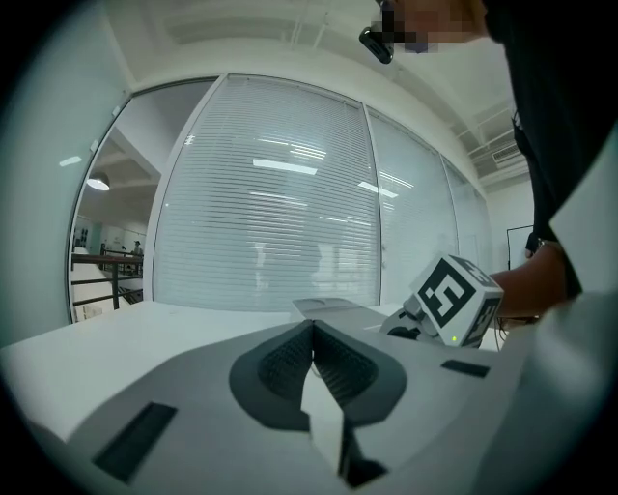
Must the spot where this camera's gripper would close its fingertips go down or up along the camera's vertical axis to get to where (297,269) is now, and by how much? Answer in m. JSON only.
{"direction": "down", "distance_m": 0.039}

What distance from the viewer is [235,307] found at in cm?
52.4

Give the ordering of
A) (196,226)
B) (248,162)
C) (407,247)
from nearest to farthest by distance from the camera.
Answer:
1. (196,226)
2. (248,162)
3. (407,247)

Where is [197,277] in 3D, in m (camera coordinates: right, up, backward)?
(-0.449, -0.122, -0.492)

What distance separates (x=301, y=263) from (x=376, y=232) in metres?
0.431

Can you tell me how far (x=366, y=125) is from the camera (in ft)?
2.695

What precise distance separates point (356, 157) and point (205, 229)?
2.867 feet

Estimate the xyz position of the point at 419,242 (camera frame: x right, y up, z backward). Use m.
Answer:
(0.731, 0.036, -0.839)

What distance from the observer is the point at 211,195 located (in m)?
0.535

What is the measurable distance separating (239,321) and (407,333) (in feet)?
1.572

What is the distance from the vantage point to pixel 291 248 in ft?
2.000

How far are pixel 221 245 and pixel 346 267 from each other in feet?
1.812

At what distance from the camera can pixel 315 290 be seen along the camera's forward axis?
0.621 metres

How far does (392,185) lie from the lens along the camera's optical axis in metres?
0.814

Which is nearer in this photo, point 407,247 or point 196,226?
point 196,226

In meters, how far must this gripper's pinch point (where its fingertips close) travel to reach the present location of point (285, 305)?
0.518

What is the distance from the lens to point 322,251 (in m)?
0.646

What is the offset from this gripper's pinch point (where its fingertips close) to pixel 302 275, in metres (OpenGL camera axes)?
(-0.039, -0.064, -0.503)

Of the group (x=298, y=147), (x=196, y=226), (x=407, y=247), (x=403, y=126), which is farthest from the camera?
(x=403, y=126)

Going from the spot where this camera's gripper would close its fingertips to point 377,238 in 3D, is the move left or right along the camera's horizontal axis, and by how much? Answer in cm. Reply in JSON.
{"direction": "right", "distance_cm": 34.8}

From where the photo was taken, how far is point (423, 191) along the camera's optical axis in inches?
36.14

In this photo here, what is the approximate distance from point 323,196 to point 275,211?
24.1cm

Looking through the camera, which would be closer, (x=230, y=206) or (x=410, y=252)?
(x=230, y=206)

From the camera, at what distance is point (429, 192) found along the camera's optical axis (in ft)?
3.101

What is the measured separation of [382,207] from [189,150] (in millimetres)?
1060

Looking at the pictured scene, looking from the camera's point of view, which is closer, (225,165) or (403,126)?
(225,165)

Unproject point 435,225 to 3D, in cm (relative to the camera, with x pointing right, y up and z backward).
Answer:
(98.2, 17.0, -92.3)
